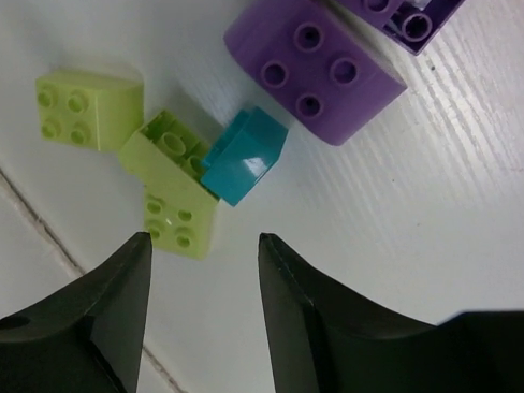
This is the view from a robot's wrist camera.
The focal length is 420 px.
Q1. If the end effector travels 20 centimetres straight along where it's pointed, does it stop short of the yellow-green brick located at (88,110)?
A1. no

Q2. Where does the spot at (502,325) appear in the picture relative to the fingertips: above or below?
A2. below

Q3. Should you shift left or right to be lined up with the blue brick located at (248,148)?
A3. right

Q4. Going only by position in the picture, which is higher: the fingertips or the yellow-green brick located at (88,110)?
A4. the yellow-green brick located at (88,110)

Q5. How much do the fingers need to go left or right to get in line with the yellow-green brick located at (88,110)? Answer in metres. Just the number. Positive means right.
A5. -0.054

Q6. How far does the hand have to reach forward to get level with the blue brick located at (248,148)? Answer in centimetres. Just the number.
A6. 3.9

